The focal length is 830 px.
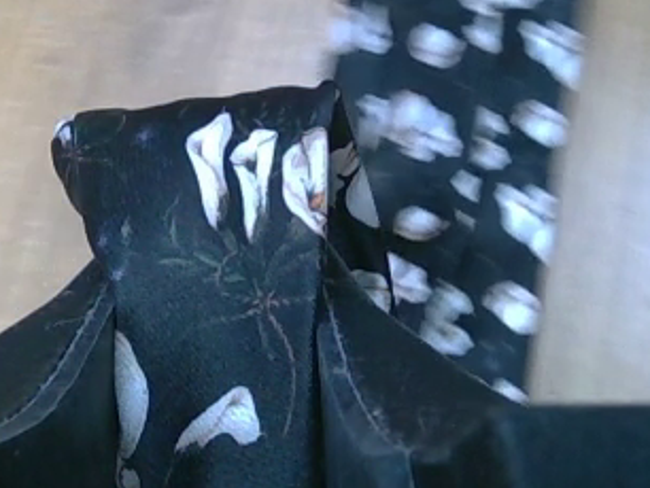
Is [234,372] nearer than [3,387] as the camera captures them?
No

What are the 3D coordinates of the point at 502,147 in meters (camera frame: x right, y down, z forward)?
(0.050, -0.028, 0.240)

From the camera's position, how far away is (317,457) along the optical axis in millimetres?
104

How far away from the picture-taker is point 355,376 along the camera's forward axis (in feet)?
0.285

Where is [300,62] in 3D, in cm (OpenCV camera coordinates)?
(-0.8, -5.7, 25.8)

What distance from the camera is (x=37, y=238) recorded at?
25.4 centimetres

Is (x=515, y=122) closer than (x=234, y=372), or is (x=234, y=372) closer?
(x=234, y=372)

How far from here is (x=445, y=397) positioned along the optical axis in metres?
0.080

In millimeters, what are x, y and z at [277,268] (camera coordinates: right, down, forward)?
(-6, 3, 108)

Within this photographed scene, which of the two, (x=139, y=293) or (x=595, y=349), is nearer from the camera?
(x=139, y=293)

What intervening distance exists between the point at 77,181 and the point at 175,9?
16.7 cm

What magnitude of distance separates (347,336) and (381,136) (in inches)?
6.06

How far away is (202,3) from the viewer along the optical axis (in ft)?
0.881

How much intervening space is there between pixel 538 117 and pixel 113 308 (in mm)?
166

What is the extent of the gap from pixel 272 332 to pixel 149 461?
0.023 metres

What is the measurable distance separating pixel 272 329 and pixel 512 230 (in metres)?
0.141

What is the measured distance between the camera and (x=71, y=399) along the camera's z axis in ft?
0.281

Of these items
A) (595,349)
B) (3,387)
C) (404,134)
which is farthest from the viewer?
(404,134)

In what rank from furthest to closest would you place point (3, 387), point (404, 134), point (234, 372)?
point (404, 134) → point (234, 372) → point (3, 387)

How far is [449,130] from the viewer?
24.3 cm

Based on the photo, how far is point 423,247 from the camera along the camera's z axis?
0.233 metres

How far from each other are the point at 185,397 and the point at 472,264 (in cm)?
13.8

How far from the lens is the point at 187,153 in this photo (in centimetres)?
11.5
